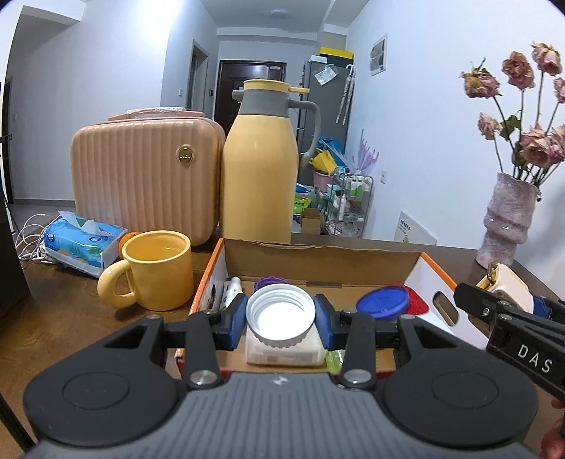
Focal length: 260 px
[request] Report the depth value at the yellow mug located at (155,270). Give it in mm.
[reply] About 285 mm.
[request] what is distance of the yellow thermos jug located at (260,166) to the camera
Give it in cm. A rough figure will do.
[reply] Around 41 cm.
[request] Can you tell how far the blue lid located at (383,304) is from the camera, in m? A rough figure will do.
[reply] 0.28 m from the camera.
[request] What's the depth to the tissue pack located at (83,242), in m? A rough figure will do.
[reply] About 0.32 m from the camera.
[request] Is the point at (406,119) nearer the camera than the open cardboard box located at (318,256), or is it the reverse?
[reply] The open cardboard box located at (318,256) is nearer the lens.
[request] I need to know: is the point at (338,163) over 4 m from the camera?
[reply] No.
